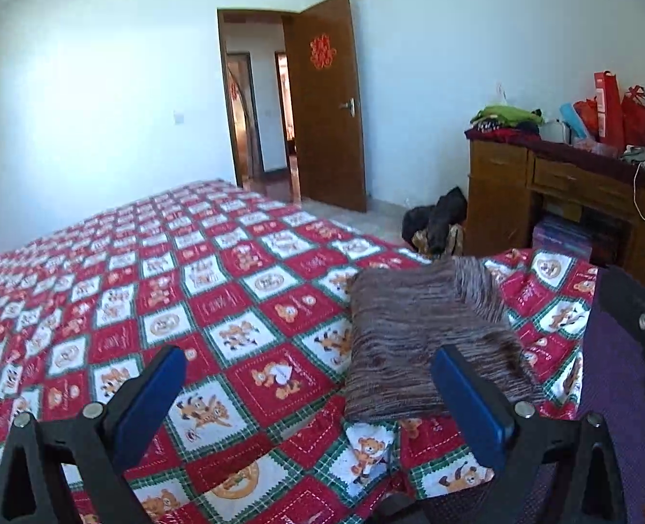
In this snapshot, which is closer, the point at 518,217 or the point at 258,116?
the point at 518,217

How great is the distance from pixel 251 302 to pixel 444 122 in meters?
1.86

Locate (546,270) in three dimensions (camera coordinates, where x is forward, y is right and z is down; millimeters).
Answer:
(409, 390, 14)

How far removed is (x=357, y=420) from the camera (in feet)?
0.66

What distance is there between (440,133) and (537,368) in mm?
1882

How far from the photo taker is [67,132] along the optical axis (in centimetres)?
144.4

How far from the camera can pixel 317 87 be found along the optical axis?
2397 mm

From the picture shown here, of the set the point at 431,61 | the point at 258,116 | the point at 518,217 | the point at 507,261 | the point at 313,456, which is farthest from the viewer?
the point at 258,116

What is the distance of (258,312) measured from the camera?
1.258 feet

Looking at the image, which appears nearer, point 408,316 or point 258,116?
point 408,316

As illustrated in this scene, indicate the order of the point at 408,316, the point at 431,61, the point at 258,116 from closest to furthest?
1. the point at 408,316
2. the point at 431,61
3. the point at 258,116

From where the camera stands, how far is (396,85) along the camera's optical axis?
1.86 metres

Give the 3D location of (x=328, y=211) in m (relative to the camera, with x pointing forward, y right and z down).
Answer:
(2.733, 0.055, -0.467)

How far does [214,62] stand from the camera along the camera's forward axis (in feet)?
6.63

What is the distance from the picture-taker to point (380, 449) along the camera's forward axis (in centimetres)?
18.0

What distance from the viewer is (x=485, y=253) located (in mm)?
1292

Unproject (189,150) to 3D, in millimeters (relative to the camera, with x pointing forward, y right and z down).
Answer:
(2197, -1107, -946)

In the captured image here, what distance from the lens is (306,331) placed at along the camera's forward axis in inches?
13.49

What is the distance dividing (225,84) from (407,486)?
279.8 centimetres

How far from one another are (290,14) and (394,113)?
5.132 ft

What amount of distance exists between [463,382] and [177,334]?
1.169 ft

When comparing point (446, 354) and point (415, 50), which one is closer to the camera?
point (446, 354)

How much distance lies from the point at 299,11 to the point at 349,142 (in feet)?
4.97
